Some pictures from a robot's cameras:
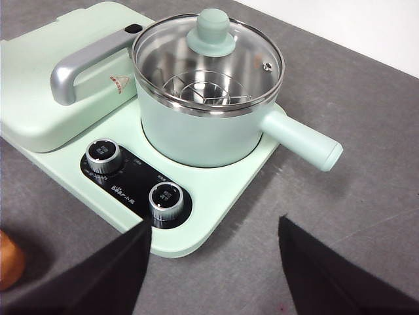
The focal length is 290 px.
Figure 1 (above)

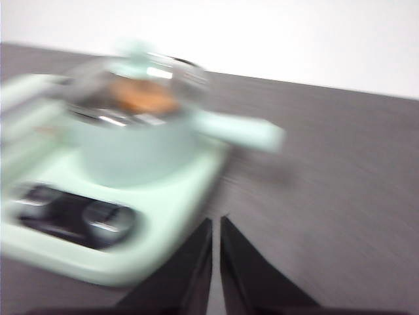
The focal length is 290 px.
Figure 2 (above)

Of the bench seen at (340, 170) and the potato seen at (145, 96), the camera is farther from the bench.
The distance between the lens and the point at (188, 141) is 322 millimetres.
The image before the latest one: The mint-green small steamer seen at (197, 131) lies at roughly 288 millimetres from the camera.
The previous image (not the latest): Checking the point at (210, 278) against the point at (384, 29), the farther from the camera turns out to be the point at (384, 29).
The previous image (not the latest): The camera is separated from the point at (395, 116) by 510 millimetres.
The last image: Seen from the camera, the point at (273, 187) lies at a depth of 401 millimetres.
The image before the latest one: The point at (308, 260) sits 89 millimetres from the camera.
